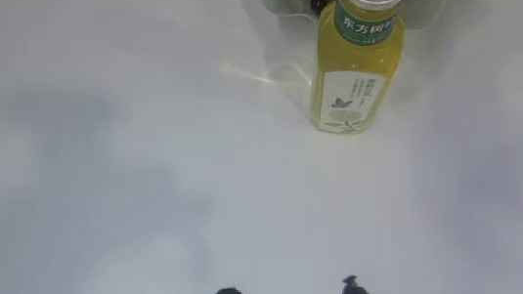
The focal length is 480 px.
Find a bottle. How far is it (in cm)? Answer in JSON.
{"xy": [361, 26], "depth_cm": 30.5}
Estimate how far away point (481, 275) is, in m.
0.432
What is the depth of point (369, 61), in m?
0.332
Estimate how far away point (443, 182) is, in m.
0.452
